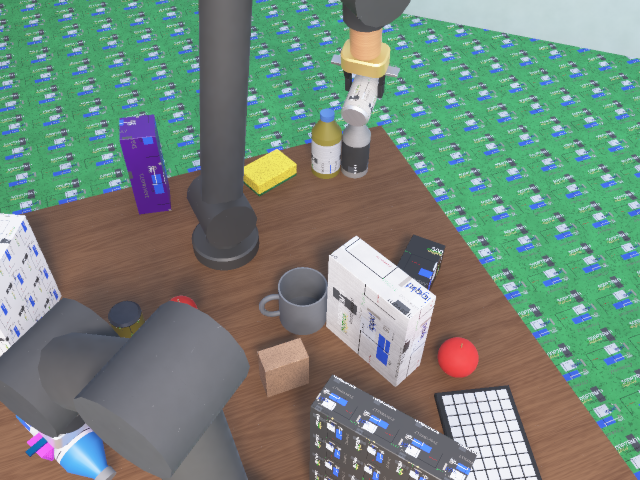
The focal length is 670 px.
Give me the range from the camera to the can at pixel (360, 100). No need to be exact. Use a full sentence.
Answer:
The camera is separated from the can at pixel (360, 100) by 1.2 metres.
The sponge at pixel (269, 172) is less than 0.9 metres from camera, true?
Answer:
No.
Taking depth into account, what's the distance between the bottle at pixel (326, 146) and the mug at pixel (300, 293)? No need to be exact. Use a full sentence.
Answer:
The estimated distance from the mug at pixel (300, 293) to the bottle at pixel (326, 146) is 0.3 metres.
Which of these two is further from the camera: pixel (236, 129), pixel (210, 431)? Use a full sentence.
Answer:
Between pixel (236, 129) and pixel (210, 431), the more distant from the lens is pixel (236, 129).
